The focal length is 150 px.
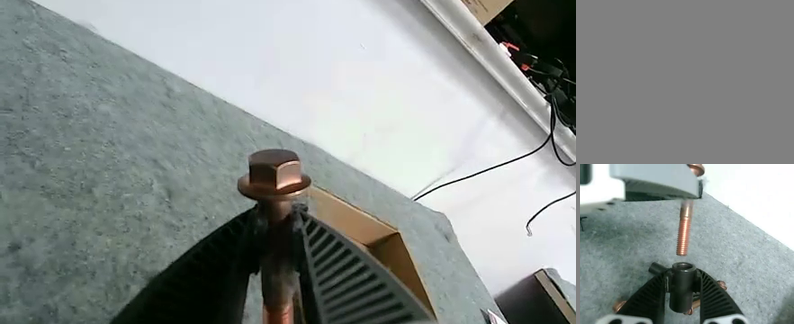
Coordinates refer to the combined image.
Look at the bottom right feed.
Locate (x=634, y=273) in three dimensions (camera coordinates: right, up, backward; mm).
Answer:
(-83, -43, -223)

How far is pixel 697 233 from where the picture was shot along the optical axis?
0.34m

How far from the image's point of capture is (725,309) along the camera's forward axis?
0.273 ft

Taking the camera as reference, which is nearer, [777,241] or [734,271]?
[734,271]

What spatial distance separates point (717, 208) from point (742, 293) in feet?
0.91

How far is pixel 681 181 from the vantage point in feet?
0.23

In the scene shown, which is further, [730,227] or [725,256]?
[730,227]

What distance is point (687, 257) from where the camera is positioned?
27.6 cm

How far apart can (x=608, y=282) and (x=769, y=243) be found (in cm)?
37.5

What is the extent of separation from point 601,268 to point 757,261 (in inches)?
11.60

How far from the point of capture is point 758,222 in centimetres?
44.1

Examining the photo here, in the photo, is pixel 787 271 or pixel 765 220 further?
pixel 765 220

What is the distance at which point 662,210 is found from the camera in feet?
1.18

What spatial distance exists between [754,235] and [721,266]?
17.8cm

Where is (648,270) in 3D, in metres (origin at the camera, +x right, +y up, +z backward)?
(-0.064, -0.040, -0.228)

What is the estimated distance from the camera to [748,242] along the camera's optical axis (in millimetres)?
370

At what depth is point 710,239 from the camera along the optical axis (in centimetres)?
33.5
